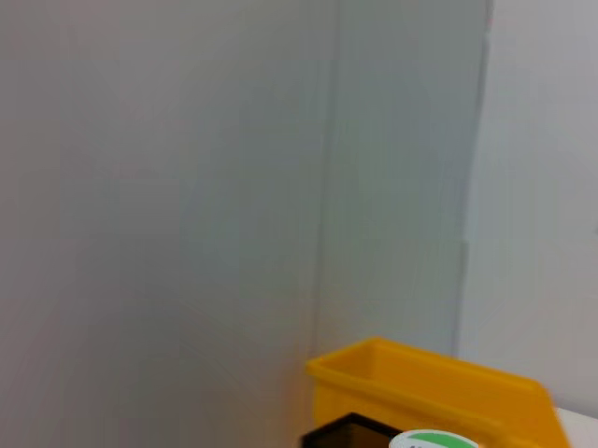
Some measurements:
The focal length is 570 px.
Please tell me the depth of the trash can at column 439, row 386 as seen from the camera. It's roughly 60.3 cm from the lens.
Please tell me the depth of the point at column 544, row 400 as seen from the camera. It's roughly 54.8 cm from the lens.
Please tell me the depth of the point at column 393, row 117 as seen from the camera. It's roughly 68.8 cm from the lens.
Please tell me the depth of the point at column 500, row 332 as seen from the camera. It's roughly 89.8 cm from the lens.
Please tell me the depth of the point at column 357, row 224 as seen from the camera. It's roughly 65.1 cm from the lens.
